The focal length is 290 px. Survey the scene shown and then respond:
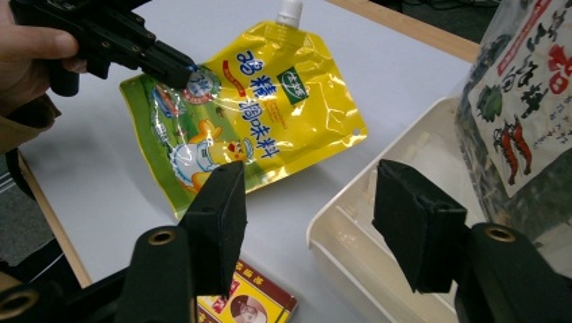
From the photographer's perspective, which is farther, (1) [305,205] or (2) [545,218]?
(1) [305,205]

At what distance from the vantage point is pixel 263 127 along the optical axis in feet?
0.902

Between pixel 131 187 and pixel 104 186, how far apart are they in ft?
0.109

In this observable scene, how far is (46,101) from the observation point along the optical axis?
1.048 ft

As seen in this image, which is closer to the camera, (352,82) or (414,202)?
(414,202)

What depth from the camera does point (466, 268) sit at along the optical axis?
7.0 cm

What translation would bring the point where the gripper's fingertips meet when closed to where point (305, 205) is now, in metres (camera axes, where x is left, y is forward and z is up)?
(-0.012, 0.188, -0.035)

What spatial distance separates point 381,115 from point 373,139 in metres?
0.040

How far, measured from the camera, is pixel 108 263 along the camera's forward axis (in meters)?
0.284

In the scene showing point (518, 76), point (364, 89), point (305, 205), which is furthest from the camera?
point (364, 89)

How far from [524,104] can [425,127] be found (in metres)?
0.125

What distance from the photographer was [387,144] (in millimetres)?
333

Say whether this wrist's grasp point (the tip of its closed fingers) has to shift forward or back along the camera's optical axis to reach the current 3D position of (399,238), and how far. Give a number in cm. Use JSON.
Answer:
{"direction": "back", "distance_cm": 2.6}

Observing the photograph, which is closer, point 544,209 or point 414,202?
point 414,202

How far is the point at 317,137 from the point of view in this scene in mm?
272

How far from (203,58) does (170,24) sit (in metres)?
0.124

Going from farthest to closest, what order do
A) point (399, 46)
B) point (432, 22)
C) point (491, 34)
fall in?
point (432, 22)
point (399, 46)
point (491, 34)

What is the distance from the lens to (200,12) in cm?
51.9

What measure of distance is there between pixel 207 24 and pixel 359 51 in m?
0.261

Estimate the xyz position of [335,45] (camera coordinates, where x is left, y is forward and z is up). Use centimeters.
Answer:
(-7.5, 43.9, 17.7)

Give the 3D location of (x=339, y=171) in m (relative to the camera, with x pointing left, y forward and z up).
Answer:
(-0.059, 0.319, -0.010)

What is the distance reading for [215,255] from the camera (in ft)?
0.236

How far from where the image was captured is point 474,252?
0.066 m

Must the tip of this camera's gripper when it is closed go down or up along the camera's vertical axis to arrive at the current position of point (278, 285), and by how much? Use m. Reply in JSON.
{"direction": "down", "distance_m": 0.092}

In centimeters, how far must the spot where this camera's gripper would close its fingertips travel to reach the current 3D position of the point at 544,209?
15.4

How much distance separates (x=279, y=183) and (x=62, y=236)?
0.240 meters

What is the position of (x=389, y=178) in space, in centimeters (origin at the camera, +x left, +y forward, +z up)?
(-3.3, 9.2, -0.5)
